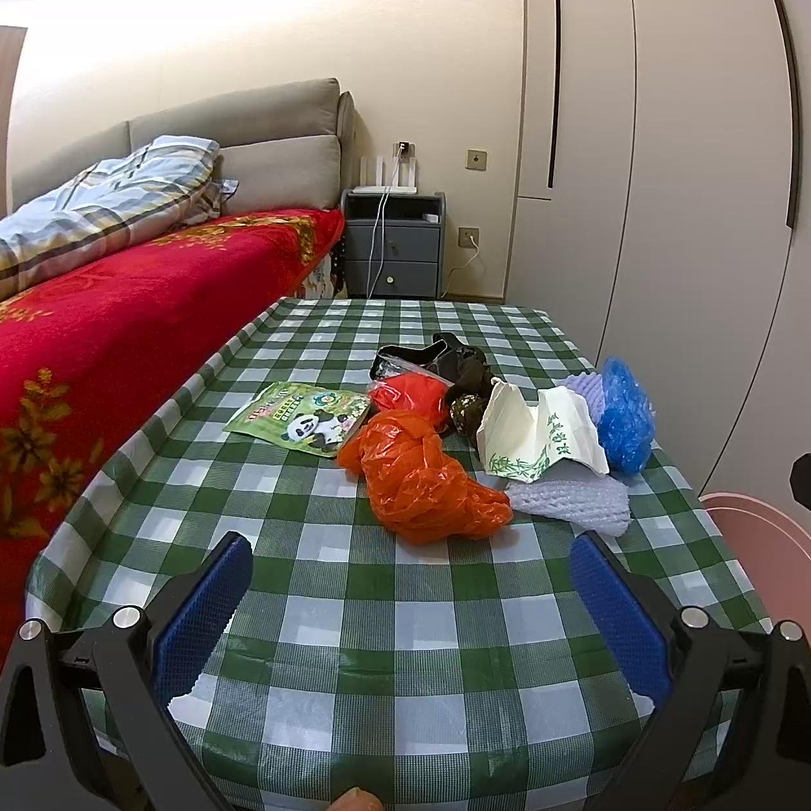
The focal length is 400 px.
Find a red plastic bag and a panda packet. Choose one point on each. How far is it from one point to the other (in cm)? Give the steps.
Red plastic bag: pixel (414, 392), depth ≈ 34.0 cm
Panda packet: pixel (313, 418), depth ≈ 33.8 cm
Gap in the image plane ≈ 9.0 cm
Depth gap = 34.0 - 33.8 = 0.2 cm
Distance = √(gap in the image plane² + depth gap²) = √(9.0² + 0.2²) = 9.0 cm
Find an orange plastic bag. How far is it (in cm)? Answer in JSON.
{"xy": [425, 497], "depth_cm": 20.4}
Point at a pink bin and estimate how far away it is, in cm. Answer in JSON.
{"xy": [744, 524], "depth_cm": 32.3}
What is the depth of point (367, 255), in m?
1.228
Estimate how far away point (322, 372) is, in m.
0.434
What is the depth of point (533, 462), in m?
0.283
